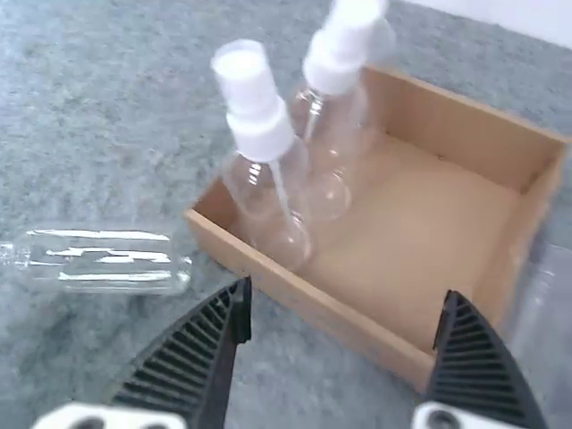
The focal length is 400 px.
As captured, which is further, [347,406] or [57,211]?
[57,211]

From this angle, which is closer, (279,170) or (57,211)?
(279,170)

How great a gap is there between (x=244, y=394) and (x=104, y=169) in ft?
0.614

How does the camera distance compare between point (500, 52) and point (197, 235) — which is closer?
point (197, 235)

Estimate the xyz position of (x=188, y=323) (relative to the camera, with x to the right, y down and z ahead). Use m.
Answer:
(-0.027, 0.028, 0.104)

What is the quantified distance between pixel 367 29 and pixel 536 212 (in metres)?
0.137

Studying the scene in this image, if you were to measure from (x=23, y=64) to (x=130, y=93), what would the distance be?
0.370 feet

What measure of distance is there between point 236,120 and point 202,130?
6.94 inches

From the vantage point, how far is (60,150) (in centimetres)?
30.4

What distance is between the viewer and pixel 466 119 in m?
0.257

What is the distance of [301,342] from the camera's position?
0.233m

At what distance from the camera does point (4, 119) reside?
0.323 m

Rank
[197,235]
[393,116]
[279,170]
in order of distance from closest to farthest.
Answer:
1. [279,170]
2. [197,235]
3. [393,116]

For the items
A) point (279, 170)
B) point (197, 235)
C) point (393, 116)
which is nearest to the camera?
point (279, 170)

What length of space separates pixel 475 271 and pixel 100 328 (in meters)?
0.227

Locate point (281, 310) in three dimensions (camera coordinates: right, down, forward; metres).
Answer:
(-0.008, 0.057, 0.240)

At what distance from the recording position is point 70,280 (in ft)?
0.826

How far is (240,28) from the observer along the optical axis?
0.376 metres

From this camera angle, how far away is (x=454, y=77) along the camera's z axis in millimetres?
337

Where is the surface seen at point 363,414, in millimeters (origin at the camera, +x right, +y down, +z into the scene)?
(36, 105, 215)

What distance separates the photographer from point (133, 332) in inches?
9.27

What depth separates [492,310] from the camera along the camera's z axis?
19.3 centimetres

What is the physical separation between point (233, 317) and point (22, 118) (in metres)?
0.308
